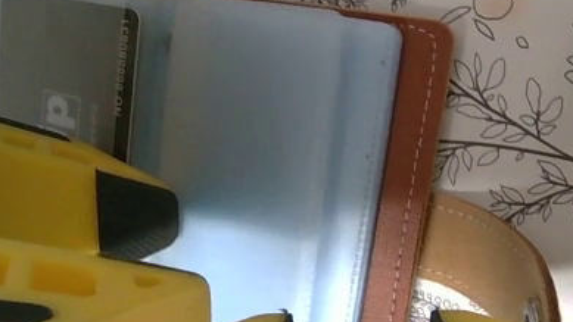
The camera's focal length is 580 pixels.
From the lens, the curved brown leather strap is about 13.5 centimetres away.
From the lens, the grey VIP card is about 16.7 centimetres away.
A grasp on the curved brown leather strap requires a jaw opening of about 2.0 centimetres.
